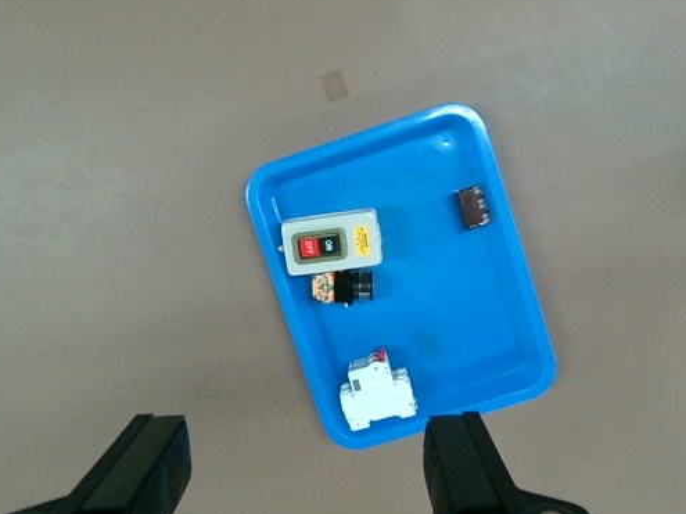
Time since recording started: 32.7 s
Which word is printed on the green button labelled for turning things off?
That button is red; it says OFF.
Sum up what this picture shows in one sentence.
Seen from above, a few small electrical-looking parts sit in a blue tray, with two dark gripper fingers at the bottom of the view.
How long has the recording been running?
32.7 s
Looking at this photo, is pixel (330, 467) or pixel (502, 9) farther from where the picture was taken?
pixel (330, 467)
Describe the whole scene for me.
A blue tray with rounded corners lies on a plain grey-beige surface and holds a few electrical-looking parts. Among them are a grey switch box with OFF and ON buttons, a white module with a red tip, a small dark piece and a black part with an orange-patterned end. Two dark gripper fingers reach in from the bottom edge.
